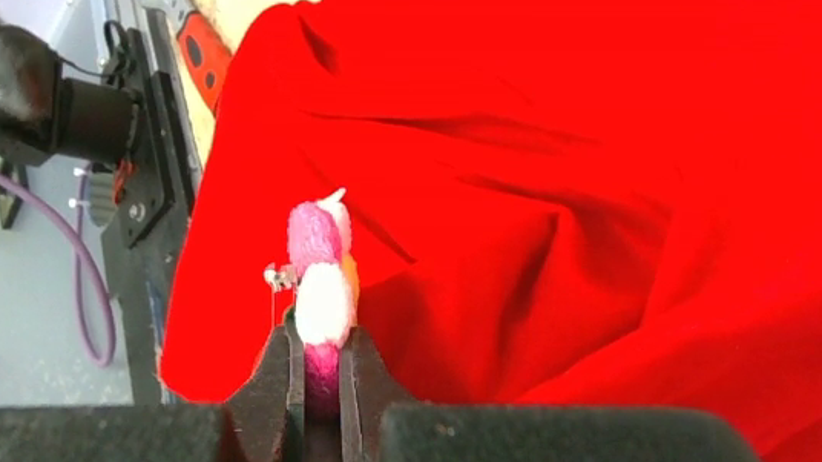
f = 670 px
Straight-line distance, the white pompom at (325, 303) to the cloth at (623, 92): 16.3 cm.
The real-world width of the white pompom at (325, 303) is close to 1.2 cm.
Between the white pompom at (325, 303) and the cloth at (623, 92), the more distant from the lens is the cloth.
